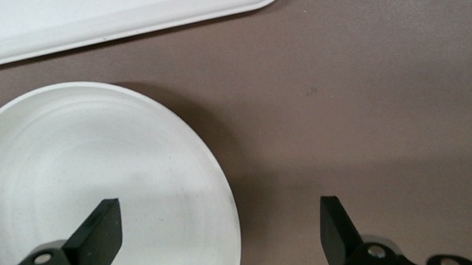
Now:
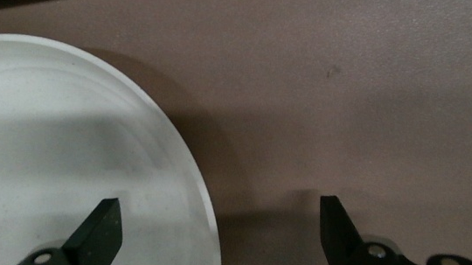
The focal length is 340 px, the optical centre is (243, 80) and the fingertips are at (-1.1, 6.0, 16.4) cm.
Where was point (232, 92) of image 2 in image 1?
[239, 109]
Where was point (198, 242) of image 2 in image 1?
[217, 205]
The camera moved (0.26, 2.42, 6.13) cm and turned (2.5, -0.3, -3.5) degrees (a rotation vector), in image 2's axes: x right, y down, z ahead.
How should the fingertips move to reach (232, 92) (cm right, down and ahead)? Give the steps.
Same point in image 1: (239, 109)
Lens distortion: small
Without the rotation = (239, 109) rotated by (-2.5, 0.3, 3.5) degrees = (239, 124)
Parallax in y = 124 - 92 = 32 px
Pixels from centre = 124 - 80 = 44 px
Depth = (focal length * move down - pixels from centre * move ahead) / parallax = (340 * 2.42 - 44 * 6.13) / 32 = (822.8 - 269.72) / 32 = 553.08 / 32 = 17.3 cm
Right of the camera = (x - centre x) * depth / focal length = (232 - 243) * 17.3 / 340 = -0.6 cm
Down from the camera = (y - centre y) * depth / focal length = (92 - 80) * 17.3 / 340 = 0.6 cm
Offset = (right, down, depth) - fingertips = (-0.6, 0.6, 17.3) - (-1.1, 6.0, 16.4) = (0.5, -5.4, 0.9) cm
Between the fingers? no
